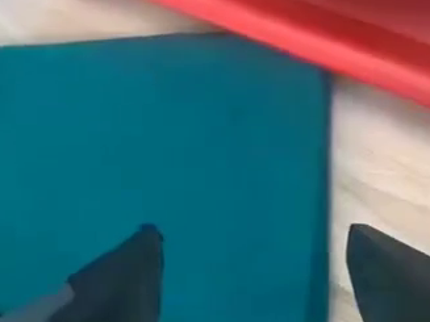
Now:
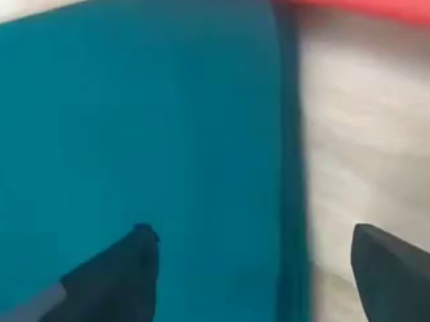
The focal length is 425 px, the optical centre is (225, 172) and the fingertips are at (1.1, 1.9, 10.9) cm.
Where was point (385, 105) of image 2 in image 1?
[403, 162]
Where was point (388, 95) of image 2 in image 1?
[406, 154]
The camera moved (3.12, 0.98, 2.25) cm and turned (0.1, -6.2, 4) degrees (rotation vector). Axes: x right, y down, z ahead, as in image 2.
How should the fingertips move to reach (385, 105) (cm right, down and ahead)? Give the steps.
Match in image 1: (403, 162)
Lens distortion: small
With the camera's turn undone = (403, 162) rotated by (-0.1, 6.2, -4) degrees = (459, 148)
Shift in x = 459 - 385 = 74 px
Pixels from centre = 459 - 225 = 234 px
Depth = (focal length · move right - pixels from centre · move ahead) / shift = (425 · 3.12 - 234 · 2.25) / 74 = (1326 - 526.5) / 74 = 799.5 / 74 = 10.8 cm
Right of the camera = (x - centre x) · depth / focal length = (385 - 225) · 10.8 / 425 = 4.1 cm
Down from the camera = (y - centre y) · depth / focal length = (105 - 172) · 10.8 / 425 = -1.7 cm
Offset = (right, down, depth) - fingertips = (4.1, -1.7, 10.8) - (1.1, 1.9, 10.9) = (3.0, -3.6, -0.1) cm
Would closing now pinch that exact spot? no
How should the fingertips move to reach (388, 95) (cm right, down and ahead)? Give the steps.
Match in image 1: (406, 154)
Lens distortion: small
With the camera's turn undone = (406, 154) rotated by (-0.1, 6.2, -4) degrees = (461, 139)
Shift in x = 461 - 388 = 73 px
Pixels from centre = 461 - 225 = 236 px
Depth = (focal length · move right - pixels from centre · move ahead) / shift = (425 · 3.12 - 236 · 2.25) / 73 = (1326 - 531) / 73 = 795 / 73 = 10.9 cm
Right of the camera = (x - centre x) · depth / focal length = (388 - 225) · 10.9 / 425 = 4.2 cm
Down from the camera = (y - centre y) · depth / focal length = (95 - 172) · 10.9 / 425 = -2.0 cm
Offset = (right, down, depth) - fingertips = (4.2, -2.0, 10.9) - (1.1, 1.9, 10.9) = (3.1, -3.9, 0.0) cm
Would closing now pinch that exact spot? no
